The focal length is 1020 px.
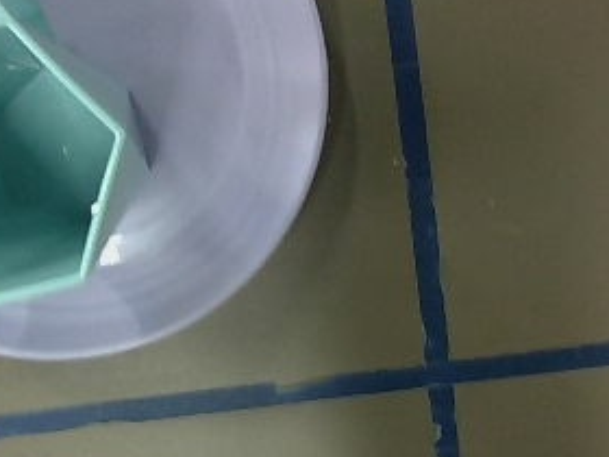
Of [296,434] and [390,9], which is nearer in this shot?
[390,9]

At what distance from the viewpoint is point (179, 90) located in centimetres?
39.4

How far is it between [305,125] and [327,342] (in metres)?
0.089

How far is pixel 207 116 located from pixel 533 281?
14.4cm

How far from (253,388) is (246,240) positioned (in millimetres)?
64

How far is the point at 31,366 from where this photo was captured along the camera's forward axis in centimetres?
41.7

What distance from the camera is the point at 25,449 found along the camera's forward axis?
0.424 metres

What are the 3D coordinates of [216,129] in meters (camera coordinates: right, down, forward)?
(-0.034, -0.038, 0.396)

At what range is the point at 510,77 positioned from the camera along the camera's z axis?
0.389 meters

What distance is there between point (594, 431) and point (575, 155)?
0.375 feet

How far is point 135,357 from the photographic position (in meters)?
0.415

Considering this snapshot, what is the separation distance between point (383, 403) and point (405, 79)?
13.1 centimetres

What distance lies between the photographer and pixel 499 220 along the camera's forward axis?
15.74 inches

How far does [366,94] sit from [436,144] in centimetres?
3.3

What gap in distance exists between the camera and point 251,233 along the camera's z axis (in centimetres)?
39.8

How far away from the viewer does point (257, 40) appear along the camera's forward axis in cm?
38.7

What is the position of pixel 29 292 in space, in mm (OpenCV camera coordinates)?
(-87, 20, 322)

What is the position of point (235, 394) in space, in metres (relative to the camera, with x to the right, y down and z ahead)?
(-0.028, 0.068, 0.417)

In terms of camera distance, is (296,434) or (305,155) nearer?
(305,155)

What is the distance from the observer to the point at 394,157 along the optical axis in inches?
15.62
